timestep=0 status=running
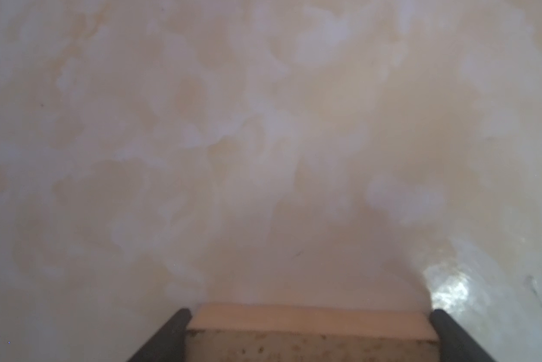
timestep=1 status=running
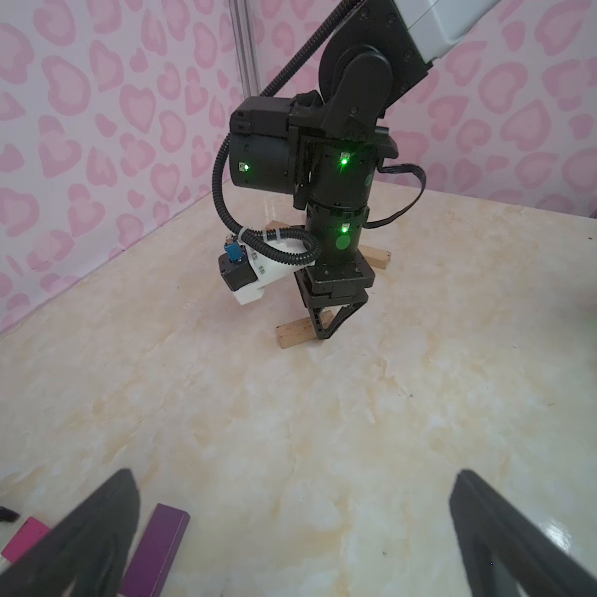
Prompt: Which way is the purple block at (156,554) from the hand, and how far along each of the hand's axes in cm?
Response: left: 10.9, down: 20.5, forward: 8.9

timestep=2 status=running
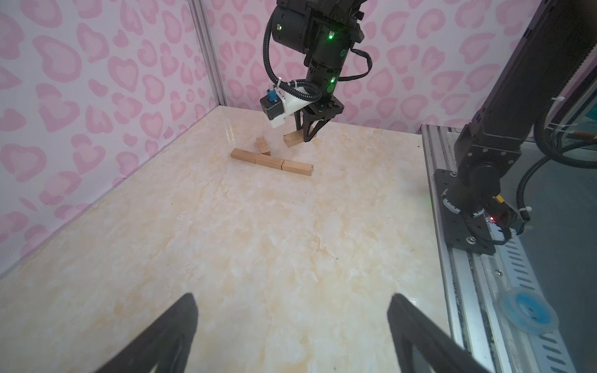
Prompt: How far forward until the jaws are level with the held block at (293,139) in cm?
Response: 40.0

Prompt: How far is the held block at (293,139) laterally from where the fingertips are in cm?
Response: right: 0.2

